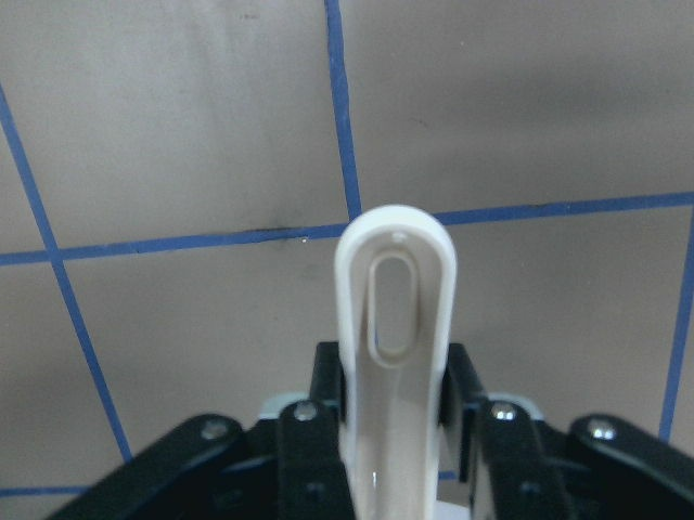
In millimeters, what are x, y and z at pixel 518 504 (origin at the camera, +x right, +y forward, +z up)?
(27, 80, -39)

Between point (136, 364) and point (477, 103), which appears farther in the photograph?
point (136, 364)

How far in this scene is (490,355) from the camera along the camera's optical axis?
1.292 feet

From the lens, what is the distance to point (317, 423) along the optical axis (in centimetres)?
10.5

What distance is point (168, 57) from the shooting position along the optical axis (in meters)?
0.338

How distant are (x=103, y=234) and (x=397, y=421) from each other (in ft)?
1.014

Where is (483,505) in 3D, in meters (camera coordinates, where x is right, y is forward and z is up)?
(0.024, 0.092, -0.045)

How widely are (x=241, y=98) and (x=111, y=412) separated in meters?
0.299

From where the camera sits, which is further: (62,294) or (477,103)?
(62,294)

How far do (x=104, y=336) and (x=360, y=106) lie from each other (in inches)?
11.02

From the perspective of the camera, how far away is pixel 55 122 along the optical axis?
0.356m

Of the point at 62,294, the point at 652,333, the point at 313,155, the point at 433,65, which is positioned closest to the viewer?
the point at 433,65

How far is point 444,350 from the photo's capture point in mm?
142

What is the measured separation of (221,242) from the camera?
1.235ft

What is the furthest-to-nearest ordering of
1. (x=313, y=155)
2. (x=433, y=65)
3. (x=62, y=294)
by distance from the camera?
(x=62, y=294) > (x=313, y=155) > (x=433, y=65)

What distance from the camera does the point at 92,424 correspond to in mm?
448

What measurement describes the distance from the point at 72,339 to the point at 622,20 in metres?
0.469

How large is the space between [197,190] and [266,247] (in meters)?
0.064

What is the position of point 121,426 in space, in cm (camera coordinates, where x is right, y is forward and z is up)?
(-20.5, 44.7, -15.0)

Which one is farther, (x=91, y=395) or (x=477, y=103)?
(x=91, y=395)

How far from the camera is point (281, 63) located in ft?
1.087

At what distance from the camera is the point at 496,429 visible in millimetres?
102

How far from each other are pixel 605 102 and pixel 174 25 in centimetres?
28.7
